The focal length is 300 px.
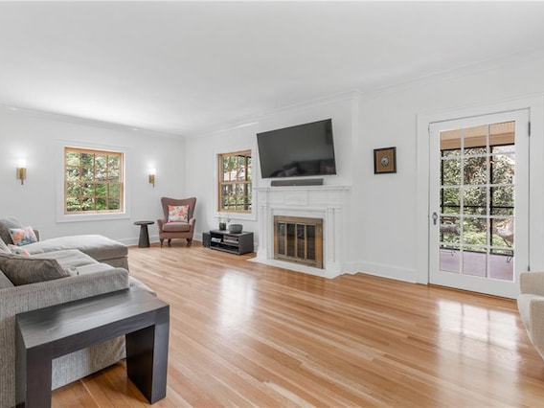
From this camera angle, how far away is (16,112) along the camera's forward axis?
4.62 meters

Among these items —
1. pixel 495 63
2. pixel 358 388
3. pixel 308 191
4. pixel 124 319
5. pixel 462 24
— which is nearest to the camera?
pixel 124 319

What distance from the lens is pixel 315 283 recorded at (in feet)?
12.1

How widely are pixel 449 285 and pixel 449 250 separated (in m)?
0.41

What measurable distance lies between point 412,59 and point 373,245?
226 cm

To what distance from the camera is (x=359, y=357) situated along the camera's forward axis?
6.67 feet

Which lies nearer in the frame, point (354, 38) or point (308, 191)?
point (354, 38)

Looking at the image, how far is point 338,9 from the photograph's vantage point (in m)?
2.24

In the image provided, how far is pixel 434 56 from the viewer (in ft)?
10.1

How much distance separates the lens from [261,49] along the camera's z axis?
9.32 feet

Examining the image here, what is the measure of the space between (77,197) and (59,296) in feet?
15.5

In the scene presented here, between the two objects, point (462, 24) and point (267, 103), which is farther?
point (267, 103)

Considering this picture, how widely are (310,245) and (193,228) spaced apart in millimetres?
2859

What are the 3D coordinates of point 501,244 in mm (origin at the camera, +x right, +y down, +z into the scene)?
(2421, 431, 3265)

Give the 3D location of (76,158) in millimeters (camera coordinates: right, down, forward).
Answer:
(-3709, -860, 5458)

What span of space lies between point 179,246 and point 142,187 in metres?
1.56

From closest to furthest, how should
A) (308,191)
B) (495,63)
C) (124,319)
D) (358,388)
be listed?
(124,319)
(358,388)
(495,63)
(308,191)

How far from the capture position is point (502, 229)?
3.27m

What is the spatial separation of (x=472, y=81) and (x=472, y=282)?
219 cm

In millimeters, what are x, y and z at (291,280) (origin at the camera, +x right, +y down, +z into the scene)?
(244, 970, 3802)

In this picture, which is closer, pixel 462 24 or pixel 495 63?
pixel 462 24

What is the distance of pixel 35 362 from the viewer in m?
1.16

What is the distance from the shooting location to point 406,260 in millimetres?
3813
